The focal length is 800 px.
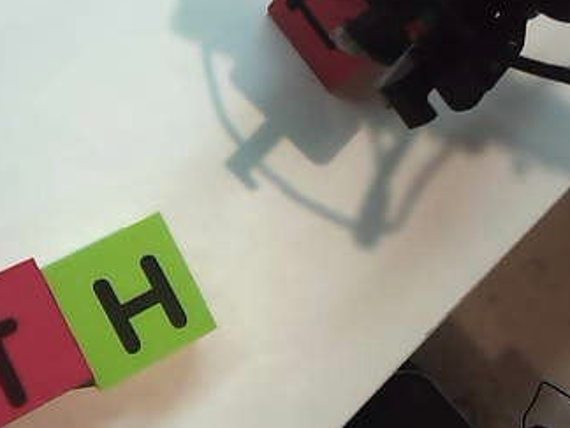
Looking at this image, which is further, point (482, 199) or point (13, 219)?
point (482, 199)

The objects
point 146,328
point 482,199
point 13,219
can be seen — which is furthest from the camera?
point 482,199

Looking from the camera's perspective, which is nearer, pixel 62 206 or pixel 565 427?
pixel 62 206

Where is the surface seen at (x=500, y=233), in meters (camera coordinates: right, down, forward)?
(0.107, 0.010, 0.408)

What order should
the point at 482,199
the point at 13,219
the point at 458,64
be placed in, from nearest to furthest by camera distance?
1. the point at 458,64
2. the point at 13,219
3. the point at 482,199

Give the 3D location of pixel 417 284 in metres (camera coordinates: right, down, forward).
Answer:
(0.064, 0.034, 0.391)

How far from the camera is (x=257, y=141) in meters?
0.380

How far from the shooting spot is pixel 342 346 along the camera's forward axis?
374mm

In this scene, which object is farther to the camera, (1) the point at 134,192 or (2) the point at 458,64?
(1) the point at 134,192

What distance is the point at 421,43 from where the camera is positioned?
275mm

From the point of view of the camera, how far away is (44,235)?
1.130 ft

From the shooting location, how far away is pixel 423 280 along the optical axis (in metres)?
0.392

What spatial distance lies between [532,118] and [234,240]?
17.2cm

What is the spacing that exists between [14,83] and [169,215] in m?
0.091

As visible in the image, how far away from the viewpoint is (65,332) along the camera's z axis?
11.50 inches

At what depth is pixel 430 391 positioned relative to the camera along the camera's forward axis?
1002mm

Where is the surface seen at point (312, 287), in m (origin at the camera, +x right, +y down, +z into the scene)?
(0.013, 0.035, 0.375)

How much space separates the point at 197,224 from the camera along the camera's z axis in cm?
36.5

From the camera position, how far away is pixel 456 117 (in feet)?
1.354

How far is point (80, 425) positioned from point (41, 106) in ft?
0.464

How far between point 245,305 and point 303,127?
91 mm

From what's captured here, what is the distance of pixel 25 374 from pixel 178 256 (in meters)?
0.071
